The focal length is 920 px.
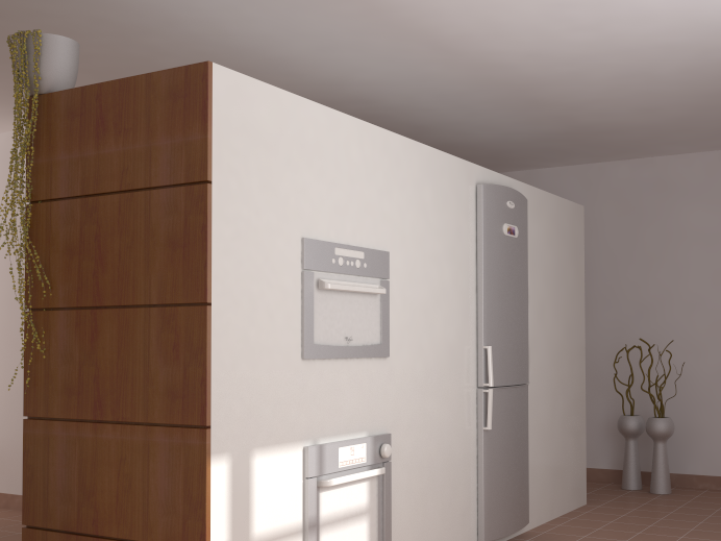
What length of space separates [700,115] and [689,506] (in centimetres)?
253

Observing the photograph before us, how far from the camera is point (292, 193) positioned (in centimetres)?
346

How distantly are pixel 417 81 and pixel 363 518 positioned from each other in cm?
246

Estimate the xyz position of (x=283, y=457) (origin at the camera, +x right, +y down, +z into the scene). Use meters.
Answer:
(-0.28, 0.67, 3.34)

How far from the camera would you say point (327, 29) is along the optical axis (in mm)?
4274

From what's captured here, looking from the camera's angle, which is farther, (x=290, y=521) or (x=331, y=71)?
(x=331, y=71)

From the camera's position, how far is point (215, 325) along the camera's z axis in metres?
3.07

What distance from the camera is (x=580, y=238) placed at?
6.11m

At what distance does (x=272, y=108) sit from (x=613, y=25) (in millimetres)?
1721

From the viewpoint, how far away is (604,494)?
6394mm

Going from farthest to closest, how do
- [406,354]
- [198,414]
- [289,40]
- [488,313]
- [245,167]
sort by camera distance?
[488,313], [289,40], [406,354], [245,167], [198,414]

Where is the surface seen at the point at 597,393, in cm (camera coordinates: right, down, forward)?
(185, 96, 709)

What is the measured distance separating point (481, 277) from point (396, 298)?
81 centimetres

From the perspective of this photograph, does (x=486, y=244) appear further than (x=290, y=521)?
Yes

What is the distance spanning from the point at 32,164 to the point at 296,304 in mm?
1092

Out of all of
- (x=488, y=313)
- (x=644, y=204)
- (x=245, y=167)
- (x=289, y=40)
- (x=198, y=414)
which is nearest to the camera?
(x=198, y=414)

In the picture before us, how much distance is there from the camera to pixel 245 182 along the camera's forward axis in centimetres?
323

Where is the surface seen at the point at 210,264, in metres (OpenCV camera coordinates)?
(-0.49, -0.02, 3.07)

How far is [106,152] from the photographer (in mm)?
3343

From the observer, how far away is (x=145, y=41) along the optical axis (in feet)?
14.7

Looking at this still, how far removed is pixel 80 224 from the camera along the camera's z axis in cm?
339

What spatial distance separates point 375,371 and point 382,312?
0.26 m

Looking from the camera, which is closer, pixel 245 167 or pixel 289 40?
pixel 245 167
